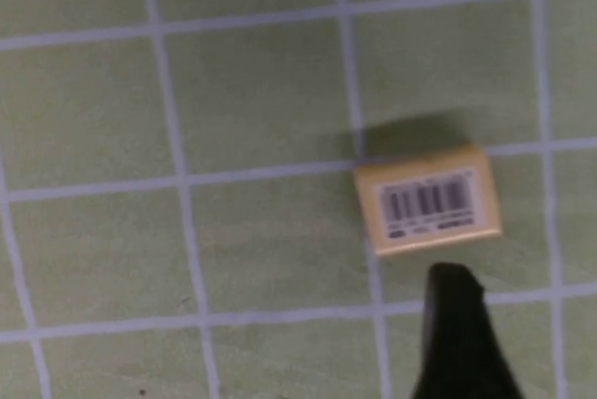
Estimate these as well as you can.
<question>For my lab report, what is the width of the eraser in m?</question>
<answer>Best guess: 0.024 m.</answer>
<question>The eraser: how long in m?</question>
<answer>0.034 m end to end.</answer>
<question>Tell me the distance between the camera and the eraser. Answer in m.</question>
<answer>0.167 m or so.</answer>
